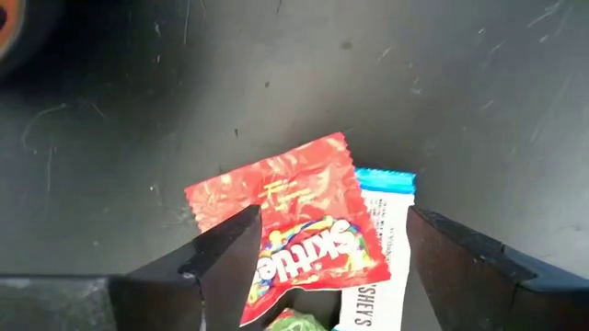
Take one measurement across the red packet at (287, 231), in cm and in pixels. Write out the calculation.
True size ≈ 6.7 cm
Edge pixels: (263, 160), (308, 289)
Size in pixels = √((308 - 263)² + (289 - 160)²) = 137 px
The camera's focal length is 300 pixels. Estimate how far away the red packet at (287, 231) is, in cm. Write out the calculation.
Distance from the camera = focal length · true size / size in pixels = 300 · 6.7 / 137 = 14.7 cm
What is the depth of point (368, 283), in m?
0.141
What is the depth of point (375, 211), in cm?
14.8
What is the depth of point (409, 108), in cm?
15.3
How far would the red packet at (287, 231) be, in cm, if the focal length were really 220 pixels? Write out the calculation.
Distance from the camera = focal length · true size / size in pixels = 220 · 6.7 / 137 = 10.8 cm
